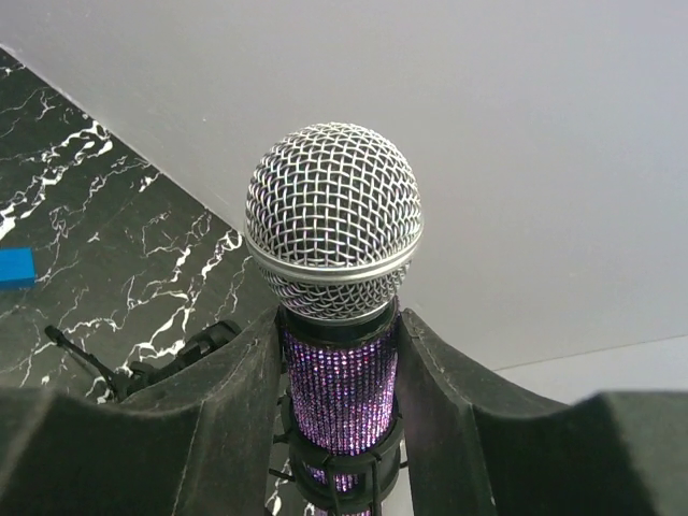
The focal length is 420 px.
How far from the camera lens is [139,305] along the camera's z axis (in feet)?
1.621

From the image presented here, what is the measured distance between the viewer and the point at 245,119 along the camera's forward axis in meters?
0.471

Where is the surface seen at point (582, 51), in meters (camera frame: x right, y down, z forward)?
(0.179, -0.159, 0.314)

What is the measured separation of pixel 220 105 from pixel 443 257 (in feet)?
1.028

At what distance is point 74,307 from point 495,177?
463 millimetres

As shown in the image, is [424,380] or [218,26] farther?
[218,26]

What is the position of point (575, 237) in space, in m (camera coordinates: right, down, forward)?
(0.237, -0.026, 0.430)

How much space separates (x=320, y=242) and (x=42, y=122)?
22.34 inches

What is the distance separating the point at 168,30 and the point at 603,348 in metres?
0.621

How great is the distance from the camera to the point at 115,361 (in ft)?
1.504

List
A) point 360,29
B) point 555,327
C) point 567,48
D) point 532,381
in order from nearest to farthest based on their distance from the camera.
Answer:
point 567,48
point 360,29
point 555,327
point 532,381

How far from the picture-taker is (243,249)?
0.603 m

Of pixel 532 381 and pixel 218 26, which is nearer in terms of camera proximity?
pixel 218 26

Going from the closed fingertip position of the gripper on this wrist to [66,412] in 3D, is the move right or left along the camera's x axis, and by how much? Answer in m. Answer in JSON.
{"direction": "left", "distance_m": 0.022}

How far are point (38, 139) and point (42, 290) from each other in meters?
0.188

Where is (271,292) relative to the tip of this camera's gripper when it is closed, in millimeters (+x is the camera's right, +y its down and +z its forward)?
(-103, 24, 455)

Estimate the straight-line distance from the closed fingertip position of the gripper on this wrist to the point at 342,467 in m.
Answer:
0.048

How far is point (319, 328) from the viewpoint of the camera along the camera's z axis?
11.2 centimetres

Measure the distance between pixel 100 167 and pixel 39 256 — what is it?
5.42 inches

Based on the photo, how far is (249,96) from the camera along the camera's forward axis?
447 millimetres

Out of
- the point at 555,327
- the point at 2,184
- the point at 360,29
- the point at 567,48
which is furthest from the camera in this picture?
the point at 555,327

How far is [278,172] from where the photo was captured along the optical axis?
0.336ft

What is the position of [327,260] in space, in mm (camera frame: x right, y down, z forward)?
(-4, 0, 97)

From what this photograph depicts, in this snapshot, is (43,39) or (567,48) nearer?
(567,48)

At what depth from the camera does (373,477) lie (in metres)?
0.142

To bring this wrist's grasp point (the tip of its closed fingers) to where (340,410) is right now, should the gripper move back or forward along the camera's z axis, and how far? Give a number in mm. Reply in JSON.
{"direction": "back", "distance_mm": 25}

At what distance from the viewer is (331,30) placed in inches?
14.58
